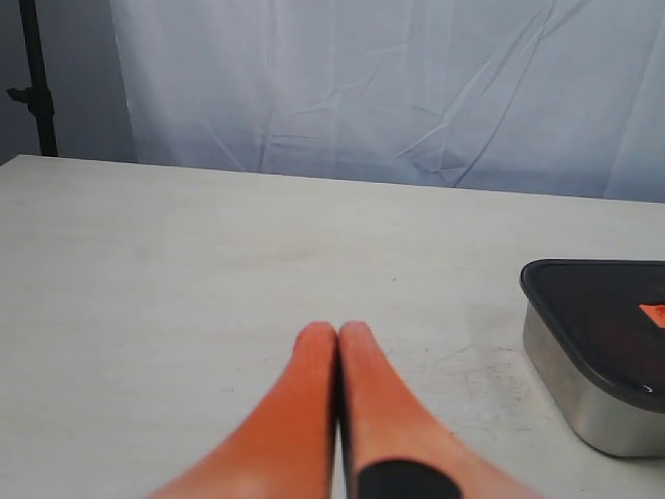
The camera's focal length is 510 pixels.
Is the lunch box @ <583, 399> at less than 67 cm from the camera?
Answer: yes
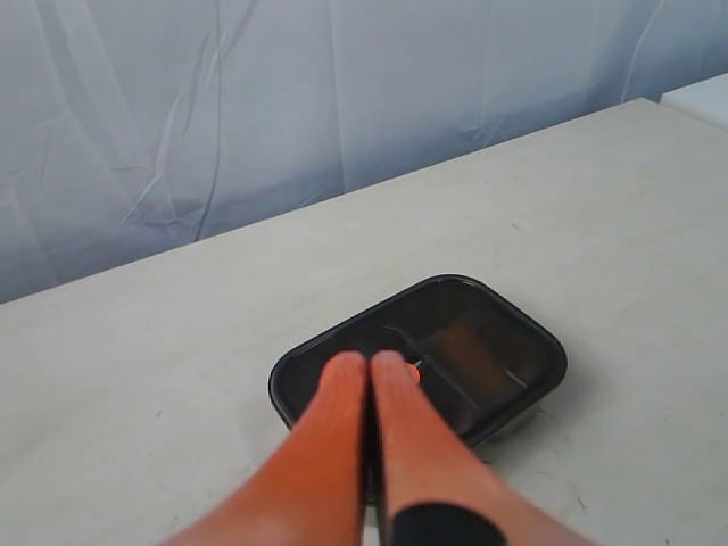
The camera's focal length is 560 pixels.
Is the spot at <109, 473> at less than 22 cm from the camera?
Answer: no
